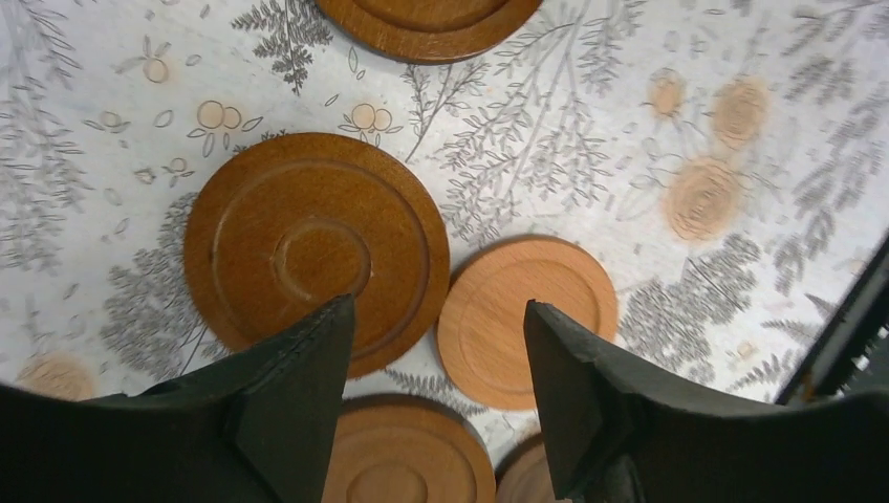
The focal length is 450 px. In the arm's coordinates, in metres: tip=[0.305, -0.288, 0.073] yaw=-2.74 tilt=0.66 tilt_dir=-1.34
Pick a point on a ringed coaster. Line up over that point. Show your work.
Ringed coaster: at (316, 225)
Spot straight below the gripper: (426, 274)
Error right in the image ≈ -0.046 m
Error up in the image ≈ 0.022 m
Image right, in the arm's axes = (cos(yaw), sin(yaw)) = (cos(-2.74), sin(-2.74)) = (-0.920, -0.391)
Image up, in the arm's axes = (-sin(yaw), cos(yaw)) = (0.391, -0.920)
Move = error right × image right + error up × image up = -0.046 × (-0.920, -0.391) + 0.022 × (0.391, -0.920) = (0.051, -0.002) m
Target = tip + move = (0.305, -0.288) + (0.051, -0.002) = (0.356, -0.290) m
Distance to move = √(0.051² + (-0.002)²) = 0.051 m
Lined up before the move (within 0.02 m)? 0.051 ≥ 0.02, so no
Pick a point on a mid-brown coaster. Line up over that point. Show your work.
Mid-brown coaster: at (420, 30)
Spot straight below the gripper: (426, 274)
Error right in the image ≈ -0.002 m
Error up in the image ≈ 0.097 m
Image right, in the arm's axes = (cos(yaw), sin(yaw)) = (cos(-2.74), sin(-2.74)) = (-0.920, -0.391)
Image up, in the arm's axes = (-sin(yaw), cos(yaw)) = (0.391, -0.920)
Move = error right × image right + error up × image up = -0.002 × (-0.920, -0.391) + 0.097 × (0.391, -0.920) = (0.040, -0.088) m
Target = tip + move = (0.305, -0.288) + (0.040, -0.088) = (0.345, -0.376) m
Distance to move = √(0.040² + (-0.088)²) = 0.097 m
Lined up before the move (within 0.02 m)? 0.097 ≥ 0.02, so no
